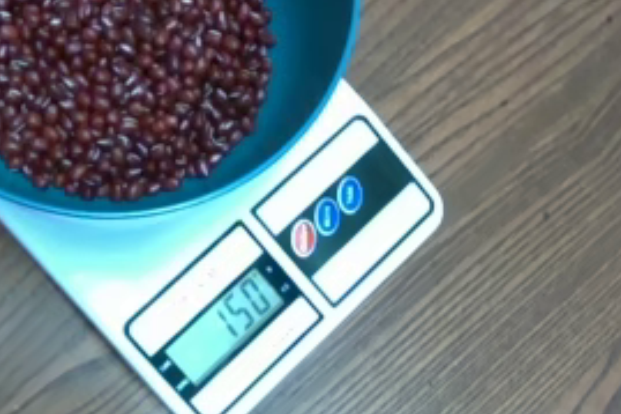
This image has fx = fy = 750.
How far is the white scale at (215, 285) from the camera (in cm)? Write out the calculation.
Real size ≈ 15.1 cm
Opposite edges: (94, 323), (355, 91)
Apparent size = √((355 - 94)² + (323 - 91)²) = 349 px
Depth = focal length × real size / apparent size = 750 × 15.1 / 349 = 32.4 cm
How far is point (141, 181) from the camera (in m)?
0.285
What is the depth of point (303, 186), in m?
0.323
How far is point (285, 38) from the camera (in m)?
0.294
